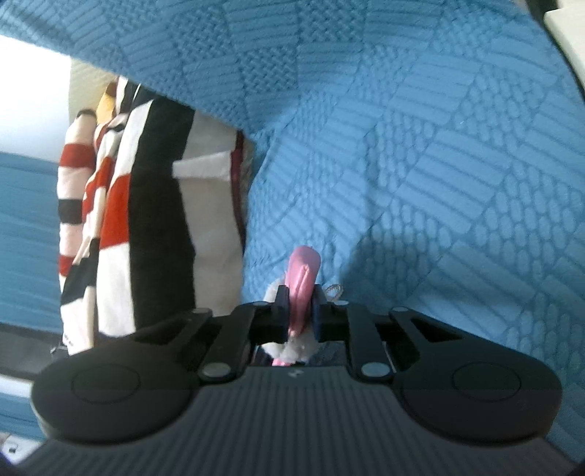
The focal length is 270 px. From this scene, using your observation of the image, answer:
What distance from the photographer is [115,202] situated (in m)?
0.29

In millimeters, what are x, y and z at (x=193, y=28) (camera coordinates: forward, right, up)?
(187, -94, 182)

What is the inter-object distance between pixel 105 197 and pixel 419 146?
48.8 centimetres

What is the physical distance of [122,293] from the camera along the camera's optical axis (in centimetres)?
26.0

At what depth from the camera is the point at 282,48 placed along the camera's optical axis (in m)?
0.22

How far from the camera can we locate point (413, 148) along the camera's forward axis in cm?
17.5

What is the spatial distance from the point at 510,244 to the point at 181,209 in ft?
1.03

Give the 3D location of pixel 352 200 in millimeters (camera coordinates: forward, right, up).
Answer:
(211, 44, 21)

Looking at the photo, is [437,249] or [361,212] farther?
[361,212]

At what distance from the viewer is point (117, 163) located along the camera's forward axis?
325 millimetres

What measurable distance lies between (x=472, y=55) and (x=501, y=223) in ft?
0.41

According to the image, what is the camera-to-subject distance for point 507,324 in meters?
0.11

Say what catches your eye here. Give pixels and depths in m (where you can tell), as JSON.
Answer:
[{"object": "pink strip", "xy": [302, 282], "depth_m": 0.119}, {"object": "white ring", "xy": [296, 350]}]

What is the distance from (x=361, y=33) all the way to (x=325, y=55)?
42 mm

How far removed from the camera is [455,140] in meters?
0.15

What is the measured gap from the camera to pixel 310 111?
26.9cm

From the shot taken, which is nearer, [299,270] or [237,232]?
[299,270]

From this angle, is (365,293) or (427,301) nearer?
(427,301)
